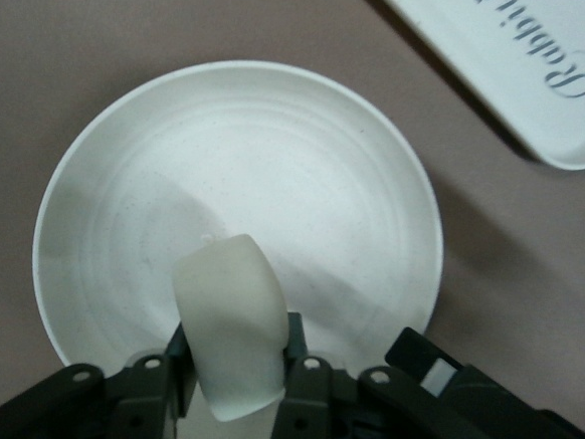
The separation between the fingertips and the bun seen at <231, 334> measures 3.9cm.
